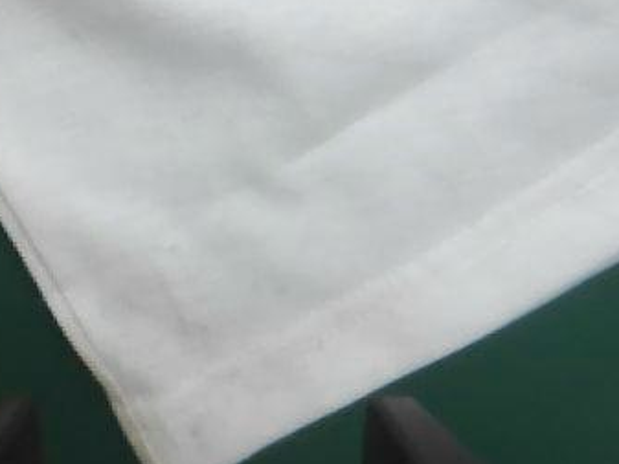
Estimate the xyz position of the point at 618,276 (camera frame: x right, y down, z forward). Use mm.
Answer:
(64, 9, 202)

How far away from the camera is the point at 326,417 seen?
193 mm

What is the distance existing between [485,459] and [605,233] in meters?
0.055

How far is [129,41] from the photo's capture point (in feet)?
0.563

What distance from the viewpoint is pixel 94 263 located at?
17.8cm

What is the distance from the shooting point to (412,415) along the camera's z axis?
0.368 ft

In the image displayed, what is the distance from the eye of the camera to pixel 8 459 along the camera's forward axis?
0.320 feet

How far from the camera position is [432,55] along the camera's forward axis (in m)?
0.186

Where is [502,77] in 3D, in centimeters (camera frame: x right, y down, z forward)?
(3.8, -3.1, 18.9)

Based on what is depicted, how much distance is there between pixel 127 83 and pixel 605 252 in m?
0.105

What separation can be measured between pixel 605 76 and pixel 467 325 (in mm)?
58

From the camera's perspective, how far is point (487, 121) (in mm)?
190

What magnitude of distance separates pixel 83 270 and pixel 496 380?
92 millimetres

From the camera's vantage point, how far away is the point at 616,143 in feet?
0.645

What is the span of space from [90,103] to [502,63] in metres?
0.083

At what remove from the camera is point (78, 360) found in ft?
0.599

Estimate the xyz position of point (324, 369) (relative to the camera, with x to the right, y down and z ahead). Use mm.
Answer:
(3, 29, 192)

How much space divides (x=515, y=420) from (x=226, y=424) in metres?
0.063
